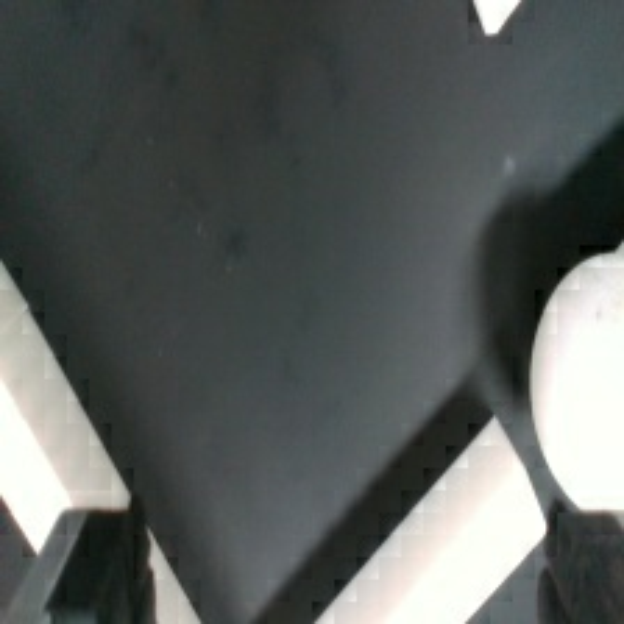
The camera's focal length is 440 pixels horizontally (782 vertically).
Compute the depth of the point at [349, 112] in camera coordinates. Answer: 185 mm
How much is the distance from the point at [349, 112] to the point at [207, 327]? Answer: 82 mm
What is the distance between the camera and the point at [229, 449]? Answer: 207 mm
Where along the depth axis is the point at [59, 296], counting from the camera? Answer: 192 mm
